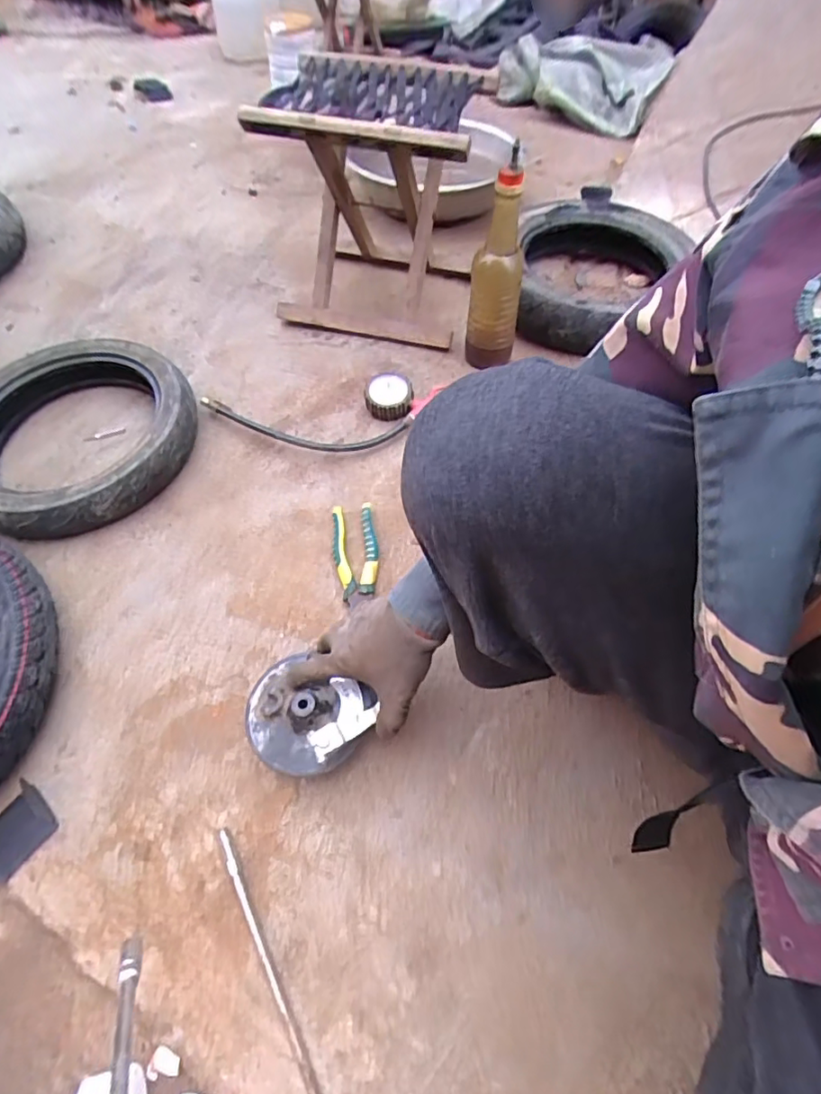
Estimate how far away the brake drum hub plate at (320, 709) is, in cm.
59.2
